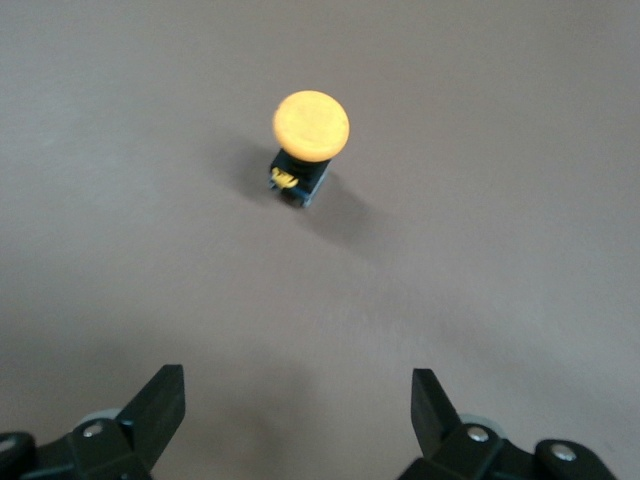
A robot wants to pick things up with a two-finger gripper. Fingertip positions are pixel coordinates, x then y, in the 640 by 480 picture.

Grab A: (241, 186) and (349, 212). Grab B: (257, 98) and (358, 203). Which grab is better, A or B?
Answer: B

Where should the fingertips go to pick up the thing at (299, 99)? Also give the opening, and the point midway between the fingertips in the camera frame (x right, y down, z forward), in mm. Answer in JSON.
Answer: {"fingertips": [[252, 137], [358, 161]], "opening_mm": 59, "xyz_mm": [-9, -52, 213]}

